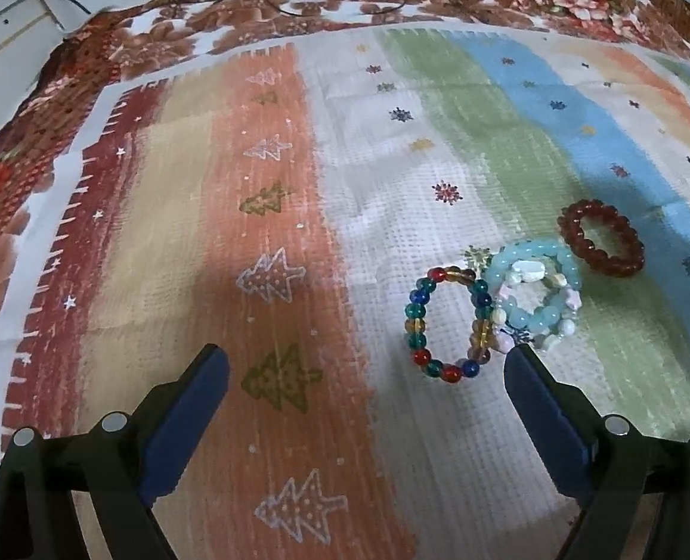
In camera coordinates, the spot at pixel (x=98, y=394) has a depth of 184 mm.
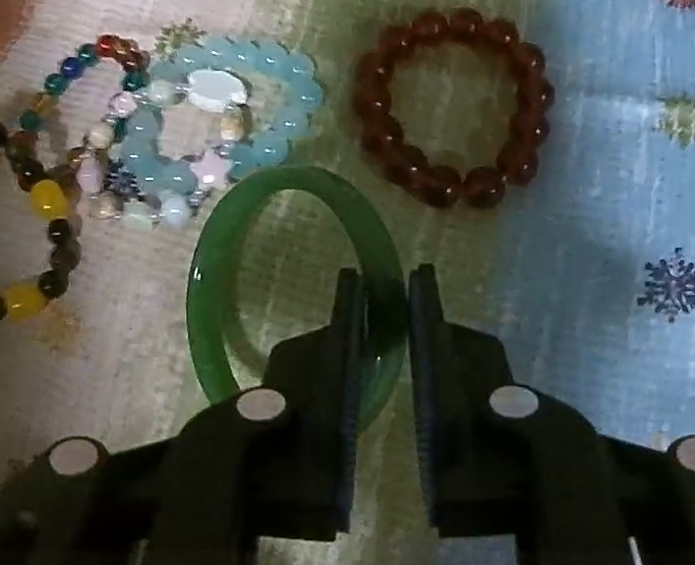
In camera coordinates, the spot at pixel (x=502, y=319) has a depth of 178 mm.
